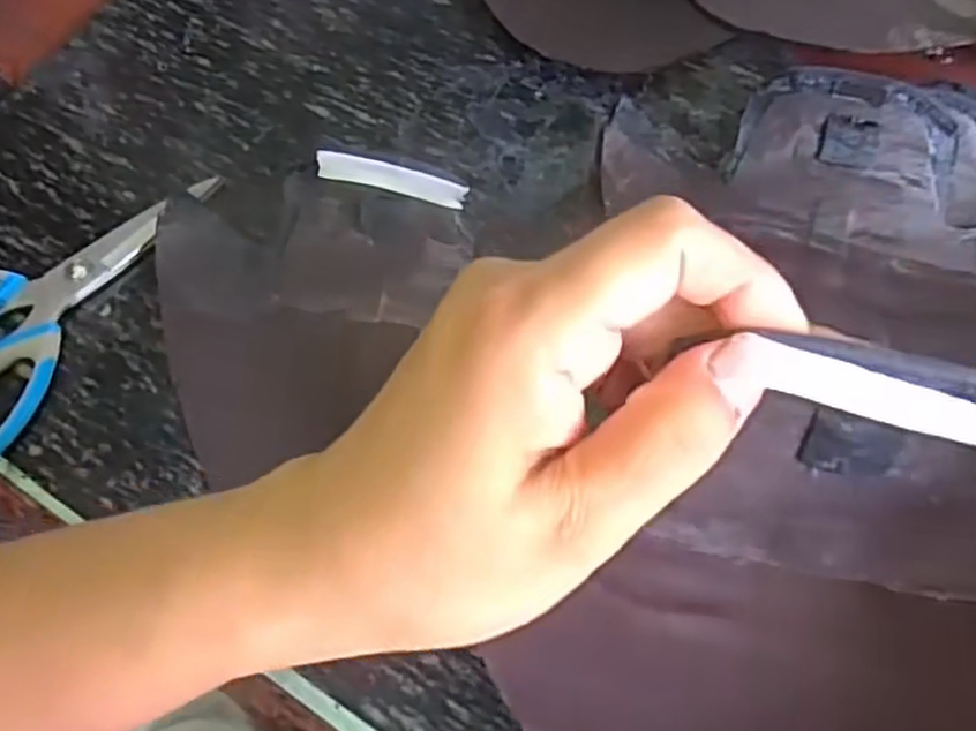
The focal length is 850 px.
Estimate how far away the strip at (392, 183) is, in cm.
36.7
